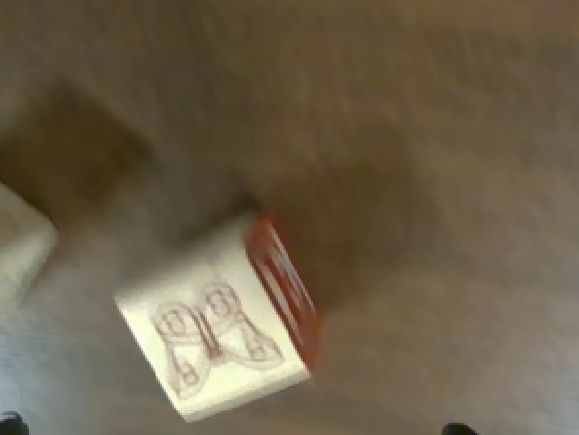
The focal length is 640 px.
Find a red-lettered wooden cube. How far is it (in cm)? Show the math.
Position in the image: (222, 318)
Opposite edges: (149, 362), (301, 284)
Apparent span = √((301 − 149)² + (362 − 284)²) = 171 px
Real span ≈ 3.7 cm
Depth = focal length × real span / apparent span = 640 × 3.7 / 171 = 13.8 cm
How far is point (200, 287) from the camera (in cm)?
12.7
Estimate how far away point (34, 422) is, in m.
0.182
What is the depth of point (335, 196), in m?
0.148
